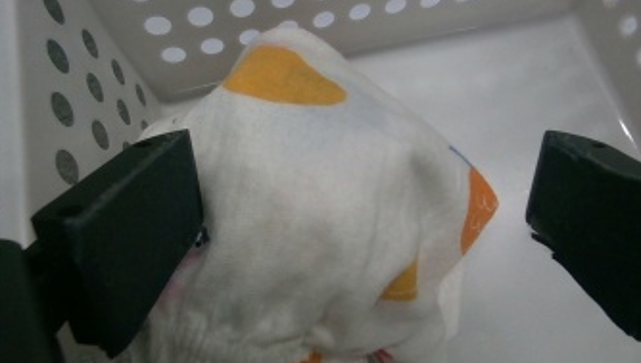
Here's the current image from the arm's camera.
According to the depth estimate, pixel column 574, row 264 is 8.5 cm from the camera.
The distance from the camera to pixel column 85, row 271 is 6.5 cm.
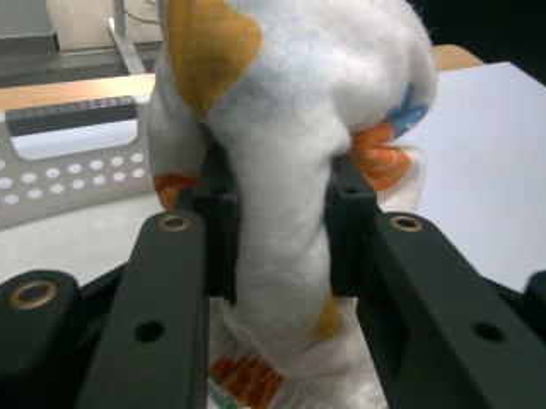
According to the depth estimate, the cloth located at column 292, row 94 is 8.1 cm from the camera.
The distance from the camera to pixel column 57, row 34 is 147.6 cm.
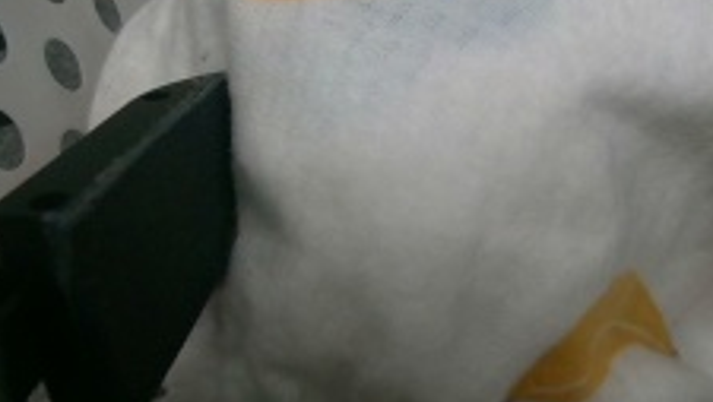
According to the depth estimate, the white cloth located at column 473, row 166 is 8.1 cm from the camera.
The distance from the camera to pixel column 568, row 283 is 8.4 cm.
